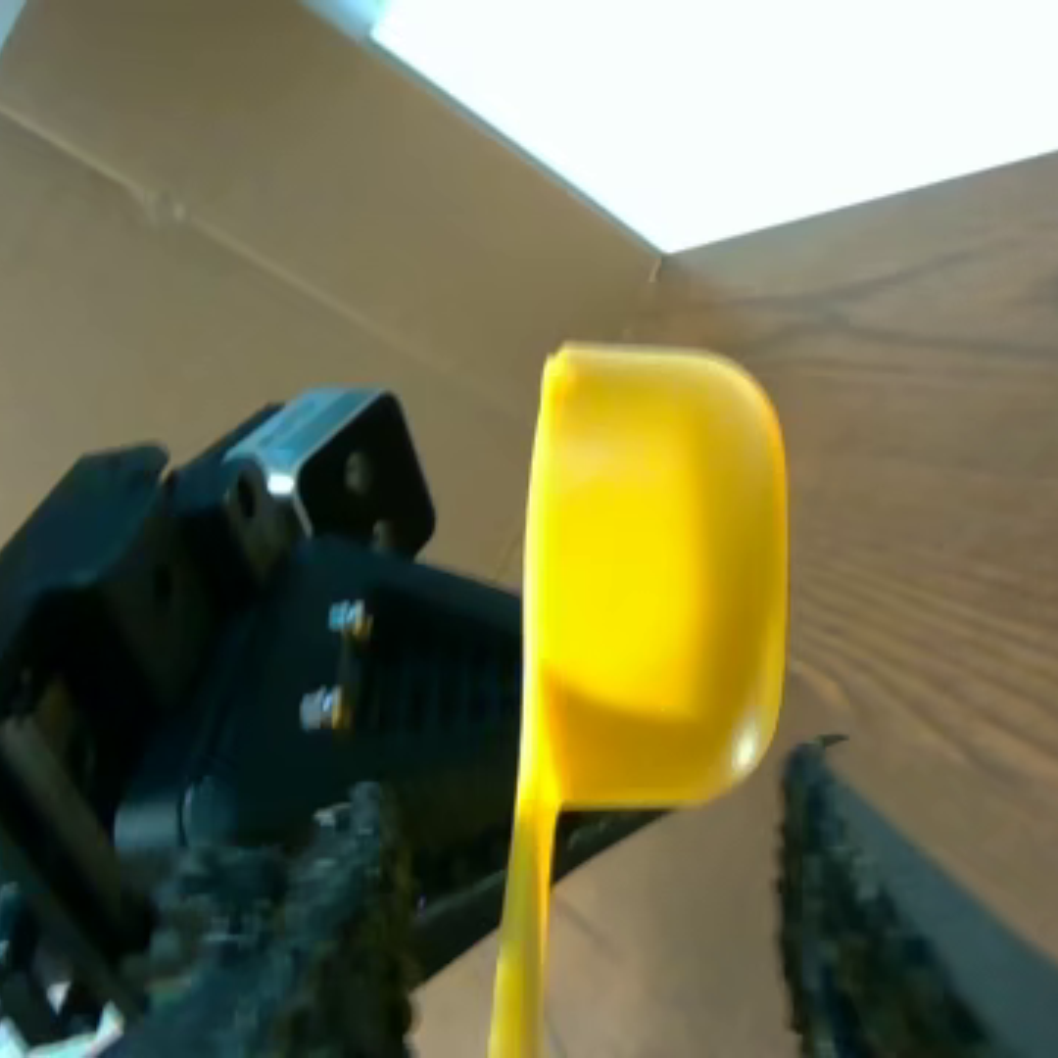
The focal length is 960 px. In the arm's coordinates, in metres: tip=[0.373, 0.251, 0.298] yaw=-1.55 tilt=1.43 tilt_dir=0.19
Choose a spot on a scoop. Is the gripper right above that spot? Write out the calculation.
Scoop: pixel (656, 571)
Going straight down, the gripper lands: right of the image
Gap right in the image ≈ 0.019 m (measured parallel to the ground, though from here the point appears left of the landing spot)
Gap up in the image ≈ 0.029 m
Image right, in the arm's axes = (cos(yaw), sin(yaw)) = (cos(-1.55), sin(-1.55)) = (0.021, -1.000)
Image up, in the arm's axes = (-sin(yaw), cos(yaw)) = (1.000, 0.021)
Move = gap right × image right + gap up × image up = 0.019 × (0.021, -1.000) + 0.029 × (1.000, 0.021) = (0.029, -0.018) m
Target = tip + move = (0.373, 0.251) + (0.029, -0.018) = (0.402, 0.233) m
Distance to move = √(0.029² + (-0.018)²) = 0.034 m
Lined up (within 0.02 m)? 0.034 ≥ 0.02, so no
